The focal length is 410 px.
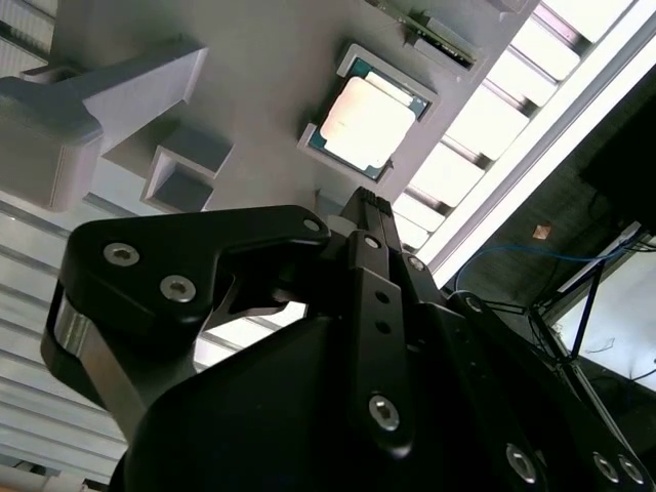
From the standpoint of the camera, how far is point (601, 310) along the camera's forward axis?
4.057 ft

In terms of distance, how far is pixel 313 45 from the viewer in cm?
21.9

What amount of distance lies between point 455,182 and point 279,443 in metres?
0.24

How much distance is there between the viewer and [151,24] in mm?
214

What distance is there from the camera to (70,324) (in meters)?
0.08

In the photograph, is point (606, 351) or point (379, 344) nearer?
point (379, 344)

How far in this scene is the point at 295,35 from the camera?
216 millimetres

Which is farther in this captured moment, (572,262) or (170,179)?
(572,262)

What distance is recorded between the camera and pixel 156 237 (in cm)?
8.6

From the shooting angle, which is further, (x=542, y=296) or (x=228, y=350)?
(x=542, y=296)

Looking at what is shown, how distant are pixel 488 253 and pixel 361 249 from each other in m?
1.33

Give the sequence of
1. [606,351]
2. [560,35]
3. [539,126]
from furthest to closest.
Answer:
1. [606,351]
2. [539,126]
3. [560,35]

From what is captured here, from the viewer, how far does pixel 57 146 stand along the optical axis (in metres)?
0.11

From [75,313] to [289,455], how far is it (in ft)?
0.16

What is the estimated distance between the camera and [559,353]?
1.10 metres

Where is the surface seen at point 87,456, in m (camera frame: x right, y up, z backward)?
(-0.268, -0.239, -0.449)

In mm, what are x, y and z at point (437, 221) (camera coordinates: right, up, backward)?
(77, 15, -283)

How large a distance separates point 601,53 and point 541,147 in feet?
0.19

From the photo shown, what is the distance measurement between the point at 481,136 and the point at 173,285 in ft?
0.74

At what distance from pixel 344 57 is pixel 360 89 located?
18mm

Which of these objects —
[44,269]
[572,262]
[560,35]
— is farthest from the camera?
[572,262]

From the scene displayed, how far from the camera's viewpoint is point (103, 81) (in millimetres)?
134

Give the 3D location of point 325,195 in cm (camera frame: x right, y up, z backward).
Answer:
(-0.1, 3.2, -26.6)
